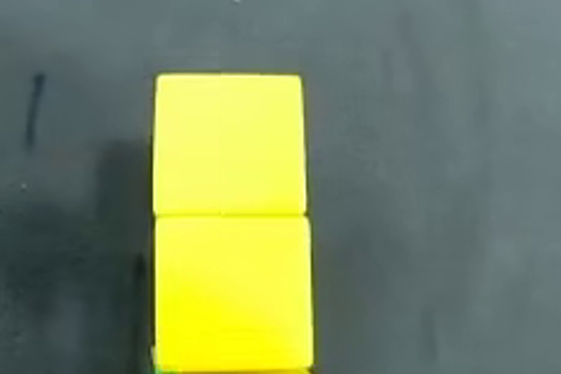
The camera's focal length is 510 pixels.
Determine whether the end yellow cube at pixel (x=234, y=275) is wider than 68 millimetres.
no
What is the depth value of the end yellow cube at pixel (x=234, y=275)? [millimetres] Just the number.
95
